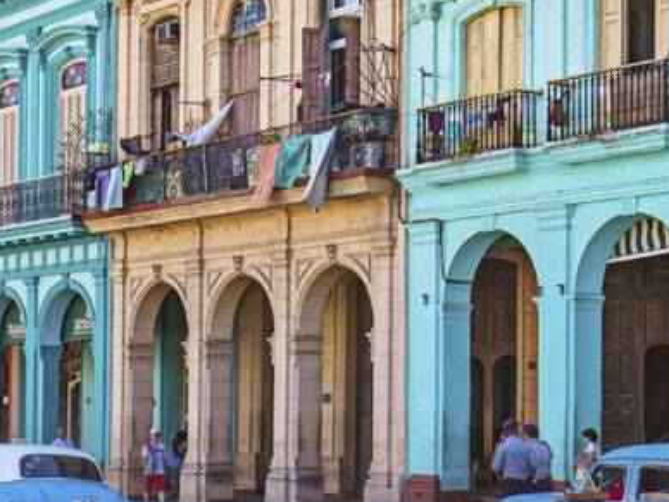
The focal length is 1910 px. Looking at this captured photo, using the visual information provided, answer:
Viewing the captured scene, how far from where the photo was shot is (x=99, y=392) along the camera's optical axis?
1347 inches

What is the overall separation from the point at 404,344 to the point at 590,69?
5.43 m

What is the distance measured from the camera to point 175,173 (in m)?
30.9

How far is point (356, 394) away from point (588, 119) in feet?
27.9

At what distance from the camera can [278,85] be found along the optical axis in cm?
2958

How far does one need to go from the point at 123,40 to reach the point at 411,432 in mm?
10371

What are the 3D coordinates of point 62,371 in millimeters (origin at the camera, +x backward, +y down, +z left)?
(-38064, 2363, 5328)

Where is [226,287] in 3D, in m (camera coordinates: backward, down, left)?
(-30.84, 0.58, 1.72)

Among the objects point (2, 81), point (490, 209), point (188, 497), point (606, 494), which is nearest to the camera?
point (606, 494)

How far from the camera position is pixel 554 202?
79.2 feet

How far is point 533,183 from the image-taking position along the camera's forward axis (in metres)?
24.6

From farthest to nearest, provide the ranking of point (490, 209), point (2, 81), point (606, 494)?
point (2, 81) → point (490, 209) → point (606, 494)

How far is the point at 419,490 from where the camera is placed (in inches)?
1040

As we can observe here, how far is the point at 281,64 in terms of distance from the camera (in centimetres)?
2961

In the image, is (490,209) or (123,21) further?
(123,21)

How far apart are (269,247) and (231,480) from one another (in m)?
4.22

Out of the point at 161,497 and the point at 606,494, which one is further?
the point at 161,497

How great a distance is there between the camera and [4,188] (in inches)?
1425

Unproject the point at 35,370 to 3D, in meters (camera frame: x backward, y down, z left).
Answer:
(-35.72, 2.18, 5.50)

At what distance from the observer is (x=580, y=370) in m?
23.9

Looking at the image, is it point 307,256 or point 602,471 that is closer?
point 602,471

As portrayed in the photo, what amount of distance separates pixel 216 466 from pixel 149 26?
7734 mm

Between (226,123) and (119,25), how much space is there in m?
3.91
